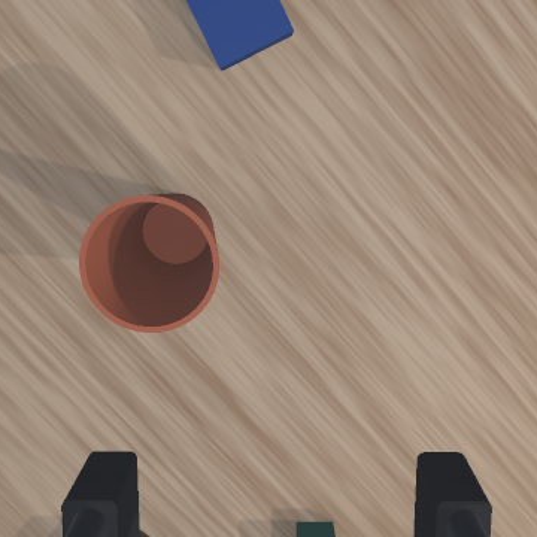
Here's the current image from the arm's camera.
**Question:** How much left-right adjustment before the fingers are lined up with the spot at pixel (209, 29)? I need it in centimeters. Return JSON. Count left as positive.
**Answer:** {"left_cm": 3.8}

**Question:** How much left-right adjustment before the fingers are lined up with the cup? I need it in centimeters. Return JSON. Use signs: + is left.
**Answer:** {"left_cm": 7.6}

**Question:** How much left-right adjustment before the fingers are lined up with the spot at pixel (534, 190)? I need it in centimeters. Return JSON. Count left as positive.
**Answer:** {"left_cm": -15.9}

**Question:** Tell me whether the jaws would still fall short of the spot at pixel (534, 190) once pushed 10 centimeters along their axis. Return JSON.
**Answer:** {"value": true}

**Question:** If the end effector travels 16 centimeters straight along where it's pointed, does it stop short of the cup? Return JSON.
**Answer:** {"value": true}

